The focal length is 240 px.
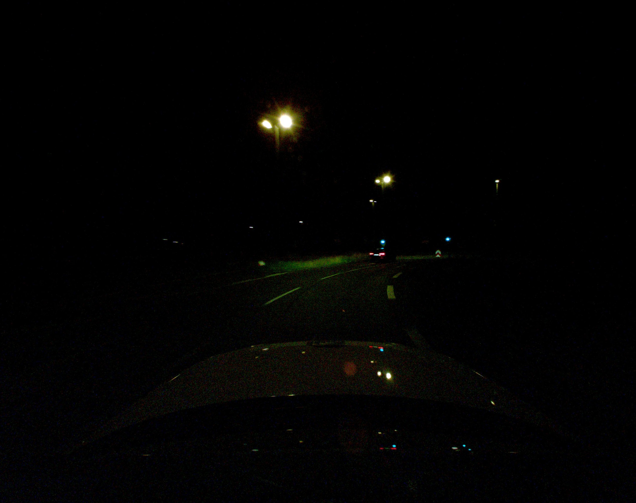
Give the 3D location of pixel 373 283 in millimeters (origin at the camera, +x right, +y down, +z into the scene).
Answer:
(2325, 1499, 10898)

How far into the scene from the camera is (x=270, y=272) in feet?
52.5

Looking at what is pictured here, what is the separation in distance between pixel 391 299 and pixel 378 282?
153 inches

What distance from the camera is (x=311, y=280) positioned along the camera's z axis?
1170 cm

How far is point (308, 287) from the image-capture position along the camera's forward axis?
9.53 meters

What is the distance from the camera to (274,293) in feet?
27.0

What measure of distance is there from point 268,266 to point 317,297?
908 cm

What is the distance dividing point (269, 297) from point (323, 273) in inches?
301

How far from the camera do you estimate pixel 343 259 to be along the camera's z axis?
79.4ft

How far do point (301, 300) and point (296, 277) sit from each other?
604 cm

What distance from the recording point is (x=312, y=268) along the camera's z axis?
60.7 feet

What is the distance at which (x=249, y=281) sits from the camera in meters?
11.1

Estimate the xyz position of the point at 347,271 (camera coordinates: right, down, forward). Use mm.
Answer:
(1748, 1448, 16426)

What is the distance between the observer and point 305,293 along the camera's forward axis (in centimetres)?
822

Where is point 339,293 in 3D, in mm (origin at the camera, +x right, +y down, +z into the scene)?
(610, 1499, 8353)

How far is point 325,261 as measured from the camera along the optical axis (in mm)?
21313
